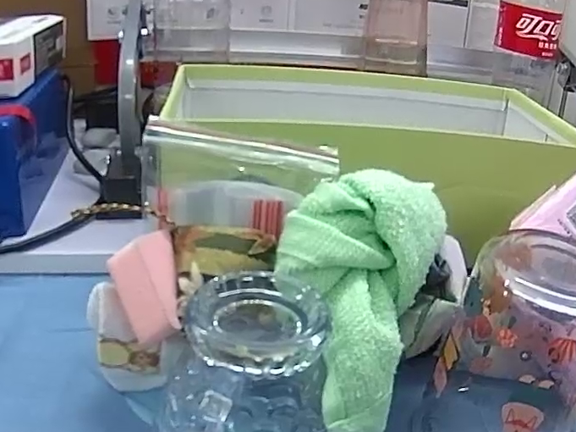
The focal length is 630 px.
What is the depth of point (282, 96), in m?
0.48
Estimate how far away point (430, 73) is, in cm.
57.0
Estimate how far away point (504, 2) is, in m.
0.49
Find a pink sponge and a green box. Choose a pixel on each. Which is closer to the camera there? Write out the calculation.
Pink sponge: pixel (143, 274), depth ≈ 26.0 cm
Green box: pixel (490, 151), depth ≈ 34.5 cm
Comparison: 26.0 < 34.5
Closer: pink sponge
